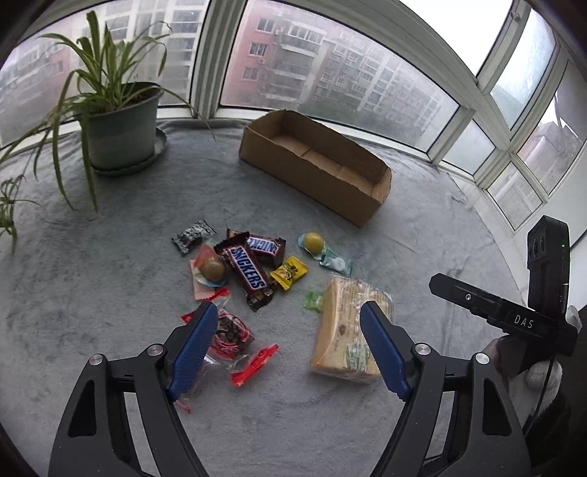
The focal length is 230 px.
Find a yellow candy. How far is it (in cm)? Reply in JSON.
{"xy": [289, 272], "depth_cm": 25.9}
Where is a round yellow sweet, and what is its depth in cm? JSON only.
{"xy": [313, 242], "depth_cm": 28.9}
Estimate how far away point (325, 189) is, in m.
0.334
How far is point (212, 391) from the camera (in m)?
0.167
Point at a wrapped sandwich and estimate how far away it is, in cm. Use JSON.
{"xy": [349, 336], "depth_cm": 20.5}
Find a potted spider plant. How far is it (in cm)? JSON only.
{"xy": [117, 117], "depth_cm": 19.0}
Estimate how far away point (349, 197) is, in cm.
32.5
